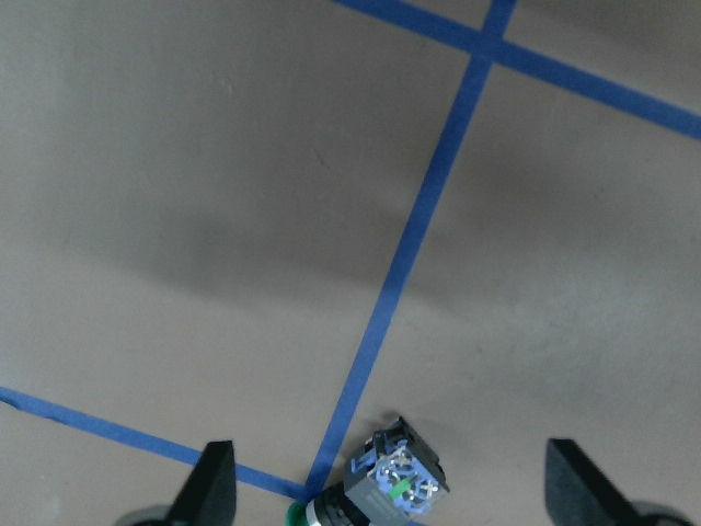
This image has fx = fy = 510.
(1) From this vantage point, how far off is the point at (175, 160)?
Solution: Estimated at 22.8 centimeters.
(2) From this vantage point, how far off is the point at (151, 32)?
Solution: Estimated at 21.6 centimeters.
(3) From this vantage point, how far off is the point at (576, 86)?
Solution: Estimated at 21.5 centimeters.
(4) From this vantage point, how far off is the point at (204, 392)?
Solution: Estimated at 25.6 centimeters.
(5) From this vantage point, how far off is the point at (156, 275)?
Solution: Estimated at 24.2 centimeters.
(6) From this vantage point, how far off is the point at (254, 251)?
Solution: Estimated at 23.7 centimeters.
